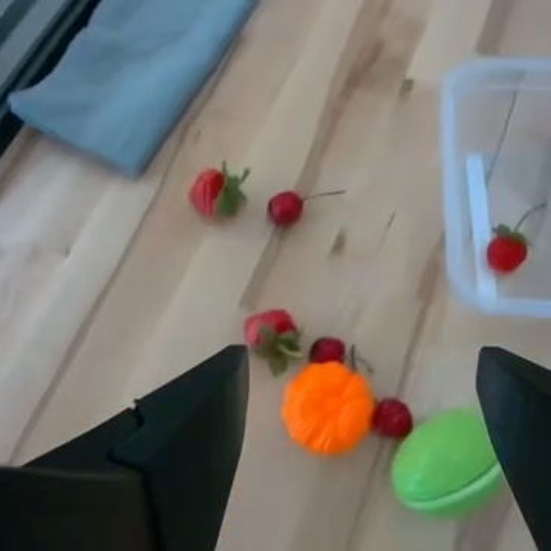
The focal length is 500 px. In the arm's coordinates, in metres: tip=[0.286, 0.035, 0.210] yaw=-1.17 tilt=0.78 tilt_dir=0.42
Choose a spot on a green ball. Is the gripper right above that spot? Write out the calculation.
Green ball: at (447, 461)
Spot straight below the gripper: (345, 449)
Offset right in the image ~ 0.055 m
Offset up in the image ~ -0.007 m
Image right, in the arm's axes = (cos(yaw), sin(yaw)) = (cos(-1.17), sin(-1.17)) = (0.390, -0.921)
Image up, in the arm's axes = (-sin(yaw), cos(yaw)) = (0.921, 0.390)
Move = offset right * image right + offset up * image up = 0.055 * (0.390, -0.921) + (-0.007) * (0.921, 0.390) = (0.015, -0.053) m
Goal = tip + move = (0.286, 0.035) + (0.015, -0.053) = (0.301, -0.018) m
Distance to move = sqrt(0.015**2 + (-0.053)**2) = 0.055 m
Lined up (within 0.02 m)? 0.055 >= 0.02, so no
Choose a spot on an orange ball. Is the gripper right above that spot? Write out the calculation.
Orange ball: at (328, 406)
Spot straight below the gripper: (345, 449)
Offset right in the image ~ -0.009 m
Offset up in the image ~ 0.022 m
Image right, in the arm's axes = (cos(yaw), sin(yaw)) = (cos(-1.17), sin(-1.17)) = (0.390, -0.921)
Image up, in the arm's axes = (-sin(yaw), cos(yaw)) = (0.921, 0.390)
Move = offset right * image right + offset up * image up = -0.009 * (0.390, -0.921) + 0.022 * (0.921, 0.390) = (0.017, 0.017) m
Goal = tip + move = (0.286, 0.035) + (0.017, 0.017) = (0.303, 0.052) m
Distance to move = sqrt(0.017**2 + 0.017**2) = 0.024 m
Lined up (within 0.02 m)? 0.024 >= 0.02, so no
